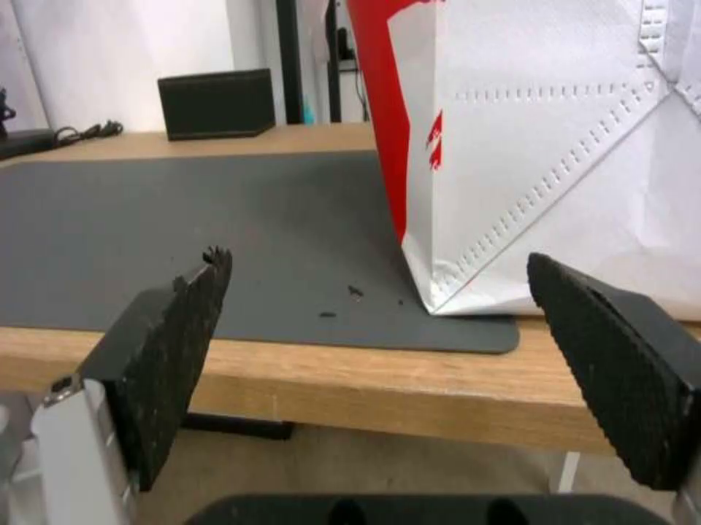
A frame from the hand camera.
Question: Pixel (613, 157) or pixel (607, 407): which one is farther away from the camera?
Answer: pixel (613, 157)

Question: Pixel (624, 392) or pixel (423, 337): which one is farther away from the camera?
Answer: pixel (423, 337)

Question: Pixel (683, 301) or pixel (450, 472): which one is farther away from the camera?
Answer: pixel (450, 472)

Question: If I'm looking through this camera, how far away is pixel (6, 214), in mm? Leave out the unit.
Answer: 444

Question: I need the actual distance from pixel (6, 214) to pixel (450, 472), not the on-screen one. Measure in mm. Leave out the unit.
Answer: 1079

